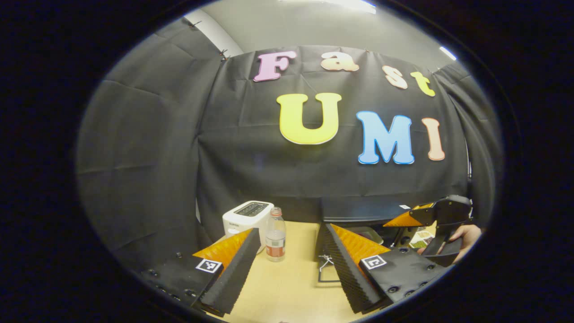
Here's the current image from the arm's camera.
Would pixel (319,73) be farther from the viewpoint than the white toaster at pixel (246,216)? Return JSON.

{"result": true}

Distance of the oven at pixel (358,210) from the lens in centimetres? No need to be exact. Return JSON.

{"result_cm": 40}

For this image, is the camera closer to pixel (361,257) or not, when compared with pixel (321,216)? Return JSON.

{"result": true}

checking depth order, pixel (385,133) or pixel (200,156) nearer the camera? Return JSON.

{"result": "pixel (385,133)"}

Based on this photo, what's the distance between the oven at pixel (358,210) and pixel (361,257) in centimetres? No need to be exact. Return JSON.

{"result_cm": 39}

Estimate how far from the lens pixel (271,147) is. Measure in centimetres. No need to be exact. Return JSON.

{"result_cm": 74}

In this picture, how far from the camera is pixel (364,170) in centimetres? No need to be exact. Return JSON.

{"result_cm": 66}

